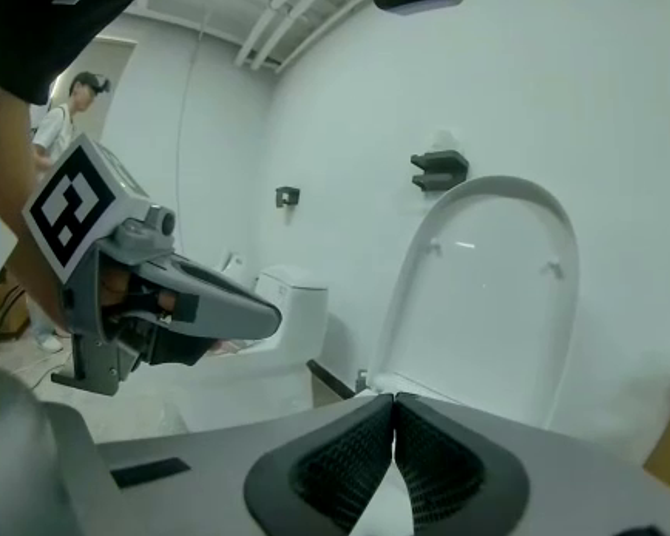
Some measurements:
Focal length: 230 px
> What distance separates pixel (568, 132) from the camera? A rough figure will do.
36 centimetres
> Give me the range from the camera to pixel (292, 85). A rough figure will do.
202 centimetres
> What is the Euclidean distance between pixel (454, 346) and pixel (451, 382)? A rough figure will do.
8 centimetres
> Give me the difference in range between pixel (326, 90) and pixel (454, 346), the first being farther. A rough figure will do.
101 centimetres
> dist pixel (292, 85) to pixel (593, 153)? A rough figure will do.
251 centimetres
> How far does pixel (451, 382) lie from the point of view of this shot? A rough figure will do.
41 centimetres
